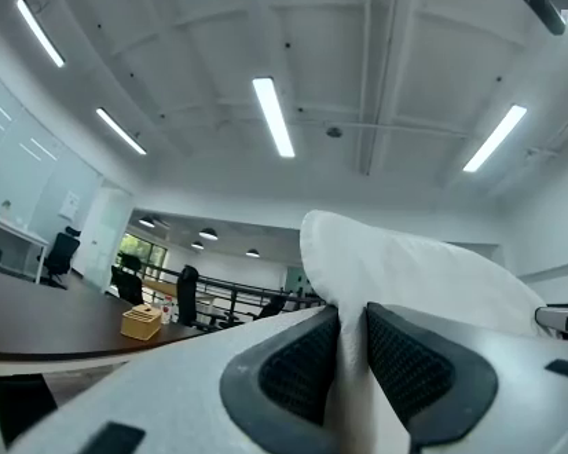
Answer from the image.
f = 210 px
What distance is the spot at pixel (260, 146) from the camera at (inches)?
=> The camera sees the spot at pixel (260, 146) at a depth of 161.4in.
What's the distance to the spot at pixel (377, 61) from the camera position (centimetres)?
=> The camera is separated from the spot at pixel (377, 61) by 171.3cm.
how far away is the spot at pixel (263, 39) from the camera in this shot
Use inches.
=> From the viewpoint of this photo, the spot at pixel (263, 39) is 75.9in away.
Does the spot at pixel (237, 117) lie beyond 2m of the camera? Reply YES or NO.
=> YES
